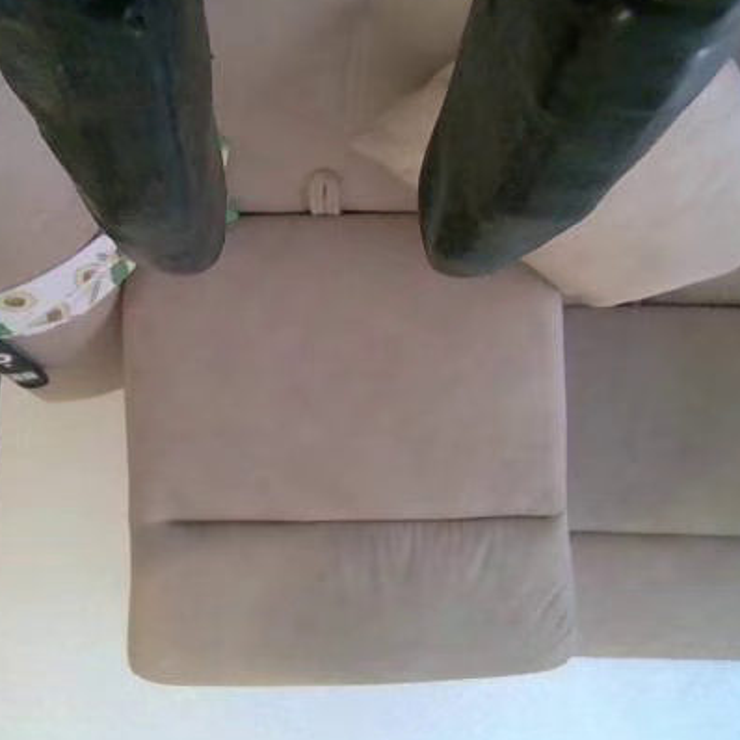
If I flick the beige fabric at (244, 603) sideways toward whichever left-or-right border of the image is farthest, does it go left or right?
Answer:
right
Turned upside down by a half turn, would the image show the beige fabric at (244, 603) in its left half?
Answer:
no
